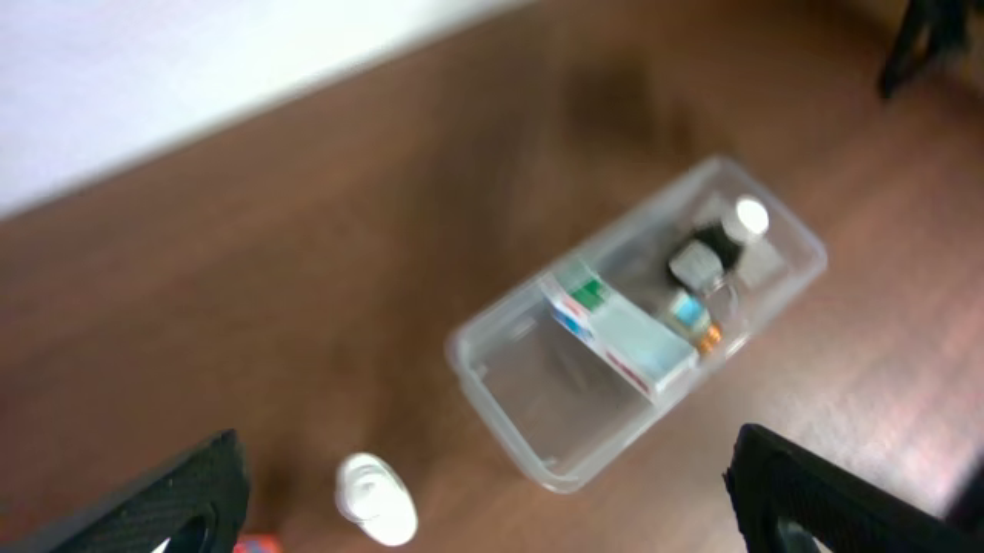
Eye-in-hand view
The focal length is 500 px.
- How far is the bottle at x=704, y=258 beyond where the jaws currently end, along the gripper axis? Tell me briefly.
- 0.348 metres along the approach axis.
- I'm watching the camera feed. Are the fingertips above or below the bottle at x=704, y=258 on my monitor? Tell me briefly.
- In the shot, the fingertips are below the bottle at x=704, y=258.
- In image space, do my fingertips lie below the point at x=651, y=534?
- No.
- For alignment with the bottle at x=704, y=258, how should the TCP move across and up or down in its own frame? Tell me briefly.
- Shift 0.194 metres to the right and 0.114 metres down.
